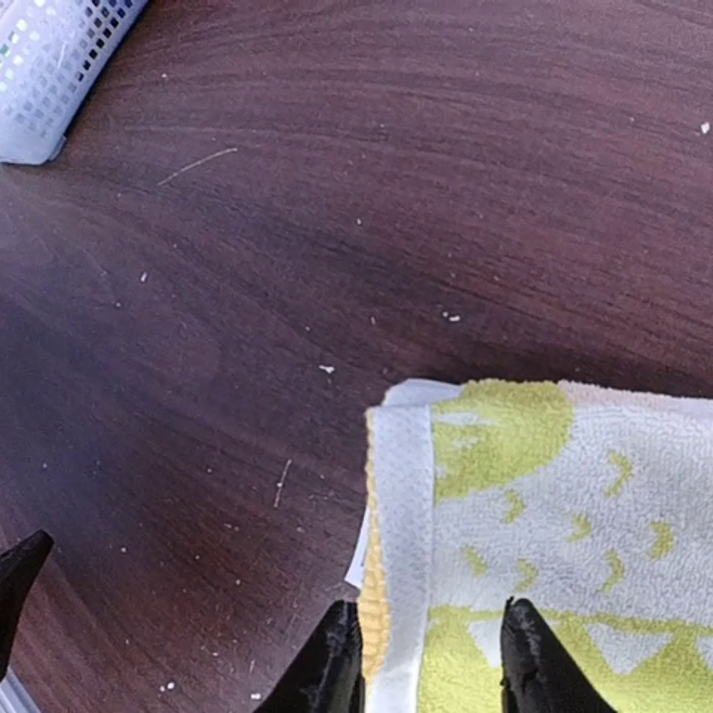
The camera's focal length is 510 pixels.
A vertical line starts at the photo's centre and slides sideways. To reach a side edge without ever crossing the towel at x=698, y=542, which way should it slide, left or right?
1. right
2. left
2.
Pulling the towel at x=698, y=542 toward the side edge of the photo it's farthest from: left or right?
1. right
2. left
2.
